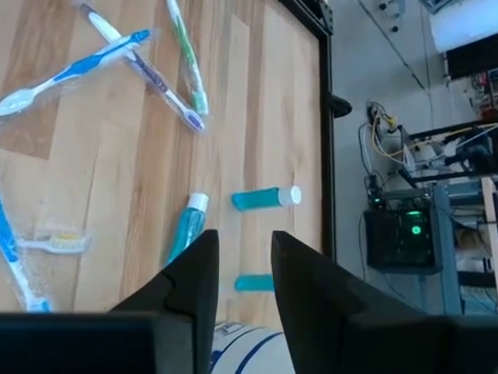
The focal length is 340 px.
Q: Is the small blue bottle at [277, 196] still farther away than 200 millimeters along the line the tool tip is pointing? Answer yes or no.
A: yes
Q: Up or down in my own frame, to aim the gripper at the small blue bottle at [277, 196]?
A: The gripper should go down.
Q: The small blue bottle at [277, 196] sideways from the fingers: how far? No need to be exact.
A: 69 millimeters right, more or less.
